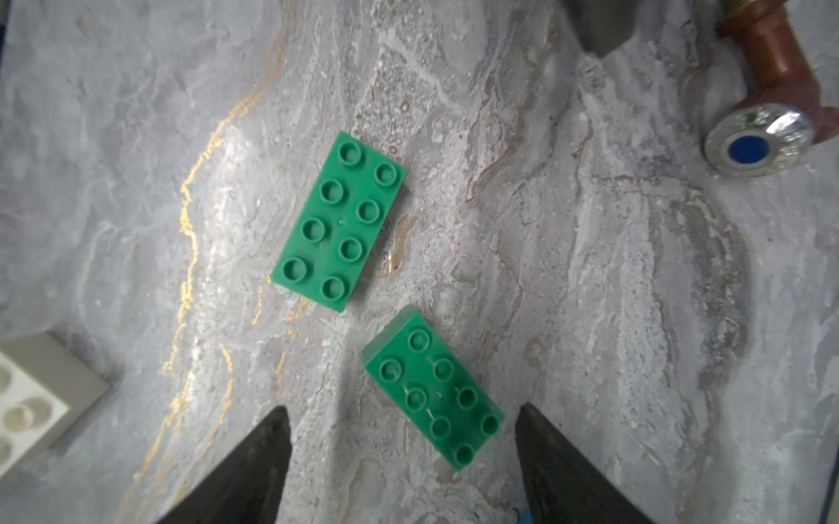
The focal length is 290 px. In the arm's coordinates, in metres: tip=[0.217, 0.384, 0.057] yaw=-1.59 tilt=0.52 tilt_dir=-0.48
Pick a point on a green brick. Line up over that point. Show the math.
Green brick: pixel (412, 364)
Where the gripper would land: (390, 382)
Error right in the image ≈ 0.010 m
Error up in the image ≈ 0.006 m
Image right, in the arm's axes = (cos(yaw), sin(yaw)) = (cos(-1.59), sin(-1.59)) = (-0.019, -1.000)
Image up, in the arm's axes = (-sin(yaw), cos(yaw)) = (1.000, -0.019)
Move = error right * image right + error up * image up = 0.010 * (-0.019, -1.000) + 0.006 * (1.000, -0.019) = (0.006, -0.010) m
Target = tip + move = (0.217, 0.384) + (0.006, -0.010) = (0.223, 0.374) m
Length of the move = sqrt(0.006^2 + (-0.010)^2) = 0.012 m
Lined up before moving (within 0.02 m)? 0.012 < 0.02, so yes
